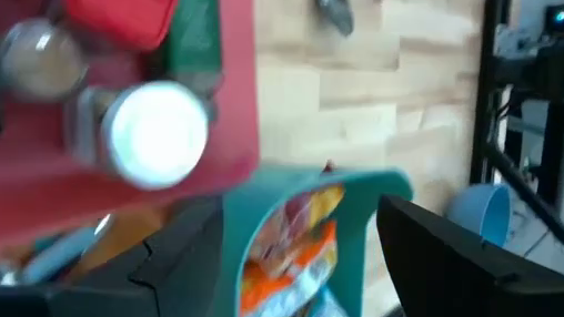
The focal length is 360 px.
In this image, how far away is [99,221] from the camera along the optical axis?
245 millimetres

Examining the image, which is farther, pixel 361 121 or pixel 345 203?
pixel 361 121

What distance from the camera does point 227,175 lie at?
0.248 m

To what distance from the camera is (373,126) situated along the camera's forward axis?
460mm

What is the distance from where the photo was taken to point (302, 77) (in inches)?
14.30

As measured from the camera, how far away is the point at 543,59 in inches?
23.63

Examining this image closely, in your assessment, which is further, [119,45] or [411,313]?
[119,45]

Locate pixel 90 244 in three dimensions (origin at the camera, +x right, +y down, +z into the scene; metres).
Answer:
(-0.130, 0.058, 0.239)

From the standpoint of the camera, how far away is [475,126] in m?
0.683

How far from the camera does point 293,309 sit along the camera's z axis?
0.854 ft

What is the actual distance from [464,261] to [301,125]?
12.19 inches

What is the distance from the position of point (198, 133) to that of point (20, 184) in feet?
0.433

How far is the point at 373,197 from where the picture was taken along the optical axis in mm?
295

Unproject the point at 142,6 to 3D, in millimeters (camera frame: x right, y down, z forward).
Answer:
(-67, -74, 168)

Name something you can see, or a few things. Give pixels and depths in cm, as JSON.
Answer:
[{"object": "white-lidded jar", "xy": [157, 134], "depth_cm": 15.7}]

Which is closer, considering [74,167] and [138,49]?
[138,49]

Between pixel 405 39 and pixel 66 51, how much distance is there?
42.5 cm

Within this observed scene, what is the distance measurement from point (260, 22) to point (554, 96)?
0.531 m
